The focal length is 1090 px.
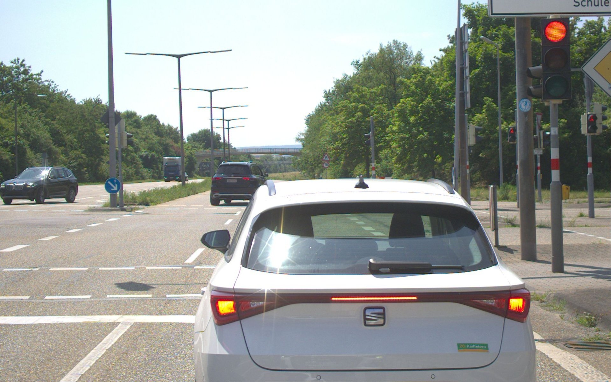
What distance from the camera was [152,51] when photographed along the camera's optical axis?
69.7 m

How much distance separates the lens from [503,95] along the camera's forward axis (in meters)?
61.5

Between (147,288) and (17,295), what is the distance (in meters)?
1.63

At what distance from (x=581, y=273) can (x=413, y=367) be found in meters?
11.0

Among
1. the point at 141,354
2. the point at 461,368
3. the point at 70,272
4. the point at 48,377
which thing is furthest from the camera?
the point at 70,272

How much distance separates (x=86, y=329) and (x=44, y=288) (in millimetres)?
3683

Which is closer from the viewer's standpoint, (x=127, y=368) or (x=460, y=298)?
(x=460, y=298)

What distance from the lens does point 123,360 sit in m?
8.60

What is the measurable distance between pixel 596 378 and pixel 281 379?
3.73m

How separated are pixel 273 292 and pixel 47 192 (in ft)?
148

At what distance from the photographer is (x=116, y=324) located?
1062 cm

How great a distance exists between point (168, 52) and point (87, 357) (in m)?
62.3

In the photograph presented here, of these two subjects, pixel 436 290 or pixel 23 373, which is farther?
pixel 23 373

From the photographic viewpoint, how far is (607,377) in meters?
7.80

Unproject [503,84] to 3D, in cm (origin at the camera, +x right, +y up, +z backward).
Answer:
(1117, 566, -6077)

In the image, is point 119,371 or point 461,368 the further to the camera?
point 119,371

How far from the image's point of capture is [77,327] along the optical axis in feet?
34.1

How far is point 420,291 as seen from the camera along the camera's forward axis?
480cm

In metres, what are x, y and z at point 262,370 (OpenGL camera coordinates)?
(-0.18, -0.80, -4.77)

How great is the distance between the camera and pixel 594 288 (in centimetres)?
1323

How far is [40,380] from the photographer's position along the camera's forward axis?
25.4ft

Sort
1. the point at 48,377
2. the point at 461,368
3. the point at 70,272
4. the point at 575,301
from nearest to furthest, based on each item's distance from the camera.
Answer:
1. the point at 461,368
2. the point at 48,377
3. the point at 575,301
4. the point at 70,272

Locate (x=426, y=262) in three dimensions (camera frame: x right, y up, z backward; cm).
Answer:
(56, -34, -495)
